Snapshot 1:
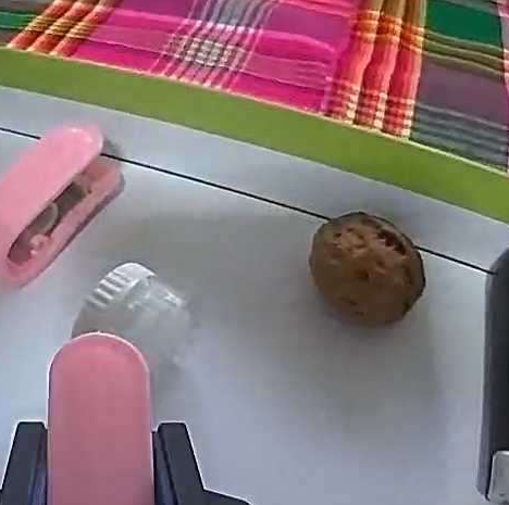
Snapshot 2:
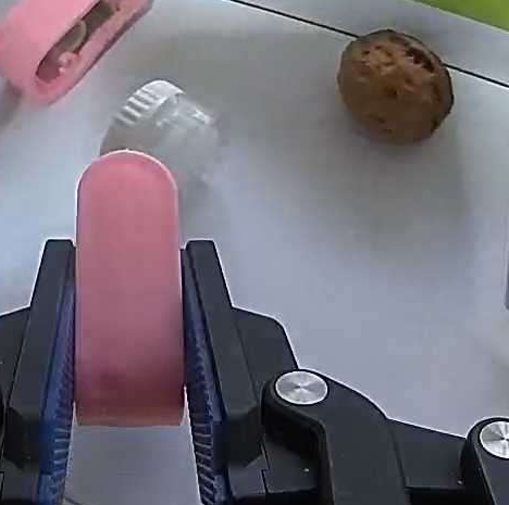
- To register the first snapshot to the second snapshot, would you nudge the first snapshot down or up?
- Up.
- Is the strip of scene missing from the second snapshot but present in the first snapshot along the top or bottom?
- Top.
